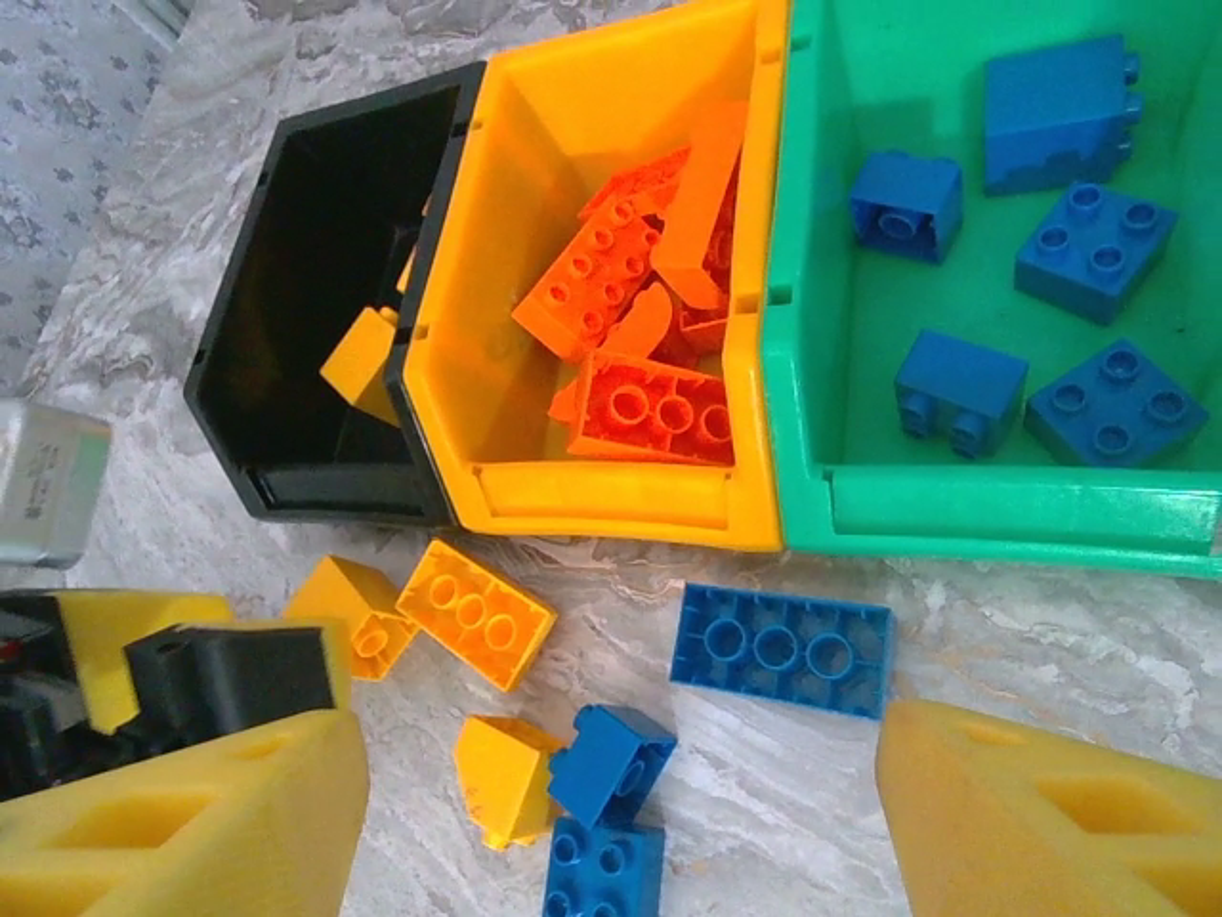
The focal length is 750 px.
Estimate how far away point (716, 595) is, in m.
0.243
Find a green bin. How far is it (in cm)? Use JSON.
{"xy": [884, 71], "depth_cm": 25.8}
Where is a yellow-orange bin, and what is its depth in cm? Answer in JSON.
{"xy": [575, 109], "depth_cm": 29.8}
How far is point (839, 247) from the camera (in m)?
0.244
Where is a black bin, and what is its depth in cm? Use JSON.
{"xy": [350, 176], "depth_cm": 36.3}
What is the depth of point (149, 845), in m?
0.073
